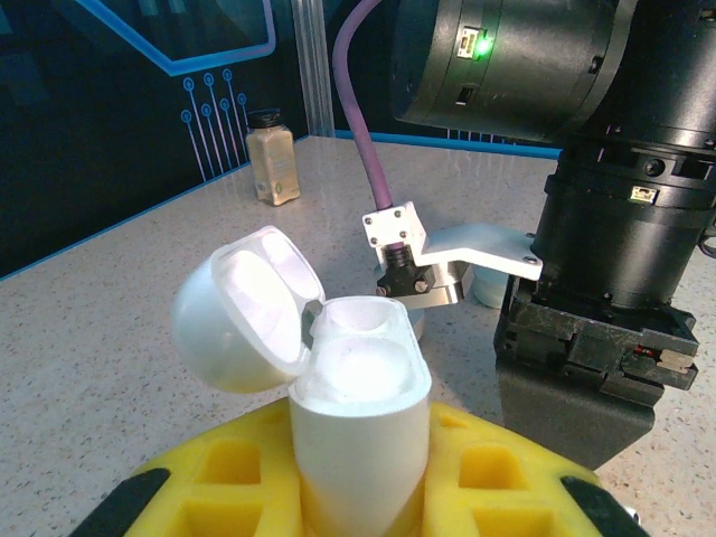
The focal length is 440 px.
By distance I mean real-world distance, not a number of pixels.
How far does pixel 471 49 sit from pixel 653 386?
0.449ft

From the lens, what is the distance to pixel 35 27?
1.440ft

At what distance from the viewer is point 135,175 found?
56.2 centimetres

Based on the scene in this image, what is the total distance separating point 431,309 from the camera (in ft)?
1.10

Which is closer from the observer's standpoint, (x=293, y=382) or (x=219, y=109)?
(x=293, y=382)

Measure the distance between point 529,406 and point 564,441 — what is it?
0.068ft

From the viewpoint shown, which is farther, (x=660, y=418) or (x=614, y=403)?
(x=660, y=418)

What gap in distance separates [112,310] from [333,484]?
37.0cm

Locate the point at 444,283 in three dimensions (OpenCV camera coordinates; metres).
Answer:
(0.039, 0.007, 0.197)

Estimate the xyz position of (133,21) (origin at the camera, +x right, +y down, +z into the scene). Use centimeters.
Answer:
(-27.1, -29.7, 52.0)

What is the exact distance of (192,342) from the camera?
5.5 centimetres

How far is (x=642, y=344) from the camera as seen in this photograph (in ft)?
0.47

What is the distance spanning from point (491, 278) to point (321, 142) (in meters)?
0.50

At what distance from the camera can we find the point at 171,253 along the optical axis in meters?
0.45

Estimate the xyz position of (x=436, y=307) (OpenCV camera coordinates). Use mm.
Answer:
(61, 30, 337)

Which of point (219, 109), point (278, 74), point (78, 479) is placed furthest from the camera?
point (278, 74)

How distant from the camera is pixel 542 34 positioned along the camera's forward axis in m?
0.12

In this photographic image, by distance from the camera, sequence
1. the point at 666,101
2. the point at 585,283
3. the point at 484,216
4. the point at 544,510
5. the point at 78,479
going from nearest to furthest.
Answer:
the point at 544,510 → the point at 666,101 → the point at 585,283 → the point at 78,479 → the point at 484,216

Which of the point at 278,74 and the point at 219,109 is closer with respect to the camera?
the point at 219,109

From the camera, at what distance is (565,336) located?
150 millimetres

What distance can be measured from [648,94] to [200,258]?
38.7cm

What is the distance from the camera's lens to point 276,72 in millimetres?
734

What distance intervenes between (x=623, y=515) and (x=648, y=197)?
12.7 cm
